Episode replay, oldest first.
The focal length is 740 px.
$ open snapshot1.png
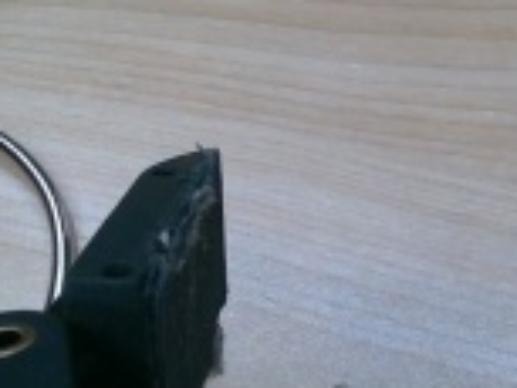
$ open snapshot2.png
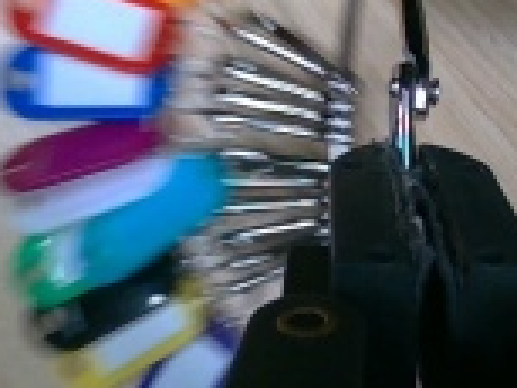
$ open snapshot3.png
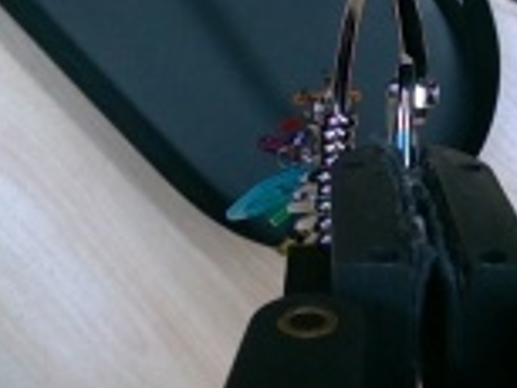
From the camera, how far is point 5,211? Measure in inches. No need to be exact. 13 inches.
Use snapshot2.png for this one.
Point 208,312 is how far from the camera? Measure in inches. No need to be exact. 8 inches.
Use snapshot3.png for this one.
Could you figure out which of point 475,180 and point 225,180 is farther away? Point 225,180.
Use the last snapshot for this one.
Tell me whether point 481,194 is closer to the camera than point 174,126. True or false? True.
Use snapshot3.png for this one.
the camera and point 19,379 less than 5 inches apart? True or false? False.
